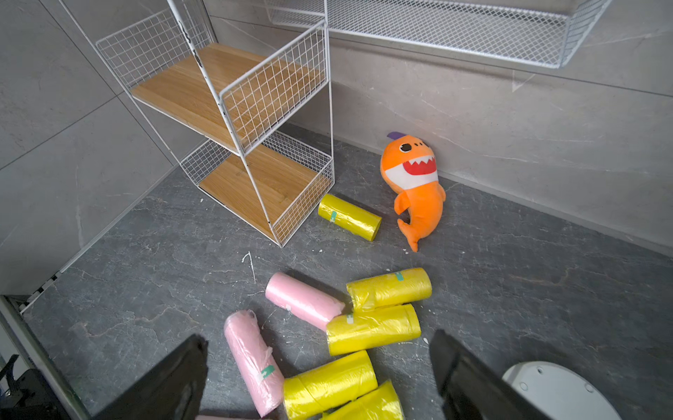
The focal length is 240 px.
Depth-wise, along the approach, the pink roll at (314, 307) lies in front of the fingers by 22.0 cm.
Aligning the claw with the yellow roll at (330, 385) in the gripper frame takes 0.7 cm to the right and 26.7 cm down.
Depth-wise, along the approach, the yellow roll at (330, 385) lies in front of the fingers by 13.2 cm.
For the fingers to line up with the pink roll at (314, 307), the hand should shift 1.9 cm to the left.
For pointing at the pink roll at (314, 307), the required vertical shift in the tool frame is down.
